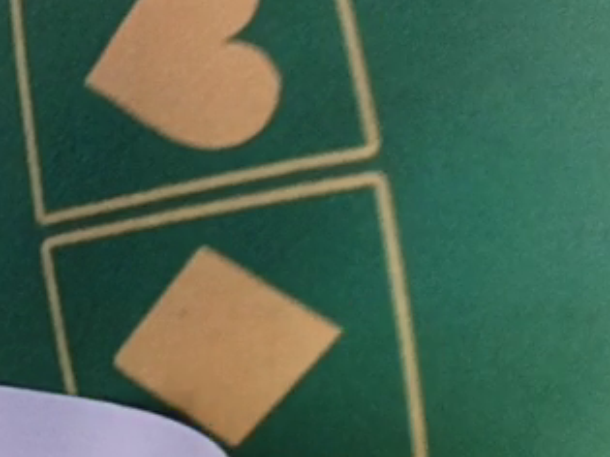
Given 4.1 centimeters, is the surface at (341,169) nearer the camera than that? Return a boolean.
False

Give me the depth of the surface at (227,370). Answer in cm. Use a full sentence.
Relative to the camera, the surface at (227,370) sits at a depth of 9.6 centimeters.

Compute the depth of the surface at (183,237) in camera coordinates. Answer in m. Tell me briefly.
The surface at (183,237) sits 0.097 meters from the camera.

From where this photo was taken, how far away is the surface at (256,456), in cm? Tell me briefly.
The surface at (256,456) is at a depth of 9.5 centimeters.

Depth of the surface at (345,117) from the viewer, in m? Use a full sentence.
The z-distance from the camera to the surface at (345,117) is 0.094 meters.

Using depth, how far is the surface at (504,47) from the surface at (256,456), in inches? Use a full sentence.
The actual distance between the surface at (504,47) and the surface at (256,456) is close to 2.8 inches.

